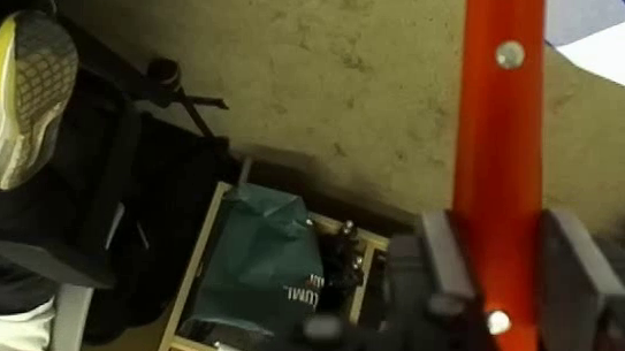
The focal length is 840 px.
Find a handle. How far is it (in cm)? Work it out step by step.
Pixel: (501, 93)
Endpoints: (455, 156), (541, 157)
Apparent span = sqrt((541 - 455)^2 + (157 - 156)^2) = 86 px
Real span ≈ 1.6 cm
Depth = focal length * real span / apparent span = 840 * 1.6 / 86 = 15.6 cm
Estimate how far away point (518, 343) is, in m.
0.158
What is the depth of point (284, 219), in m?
1.724
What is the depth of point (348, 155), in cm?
175.5
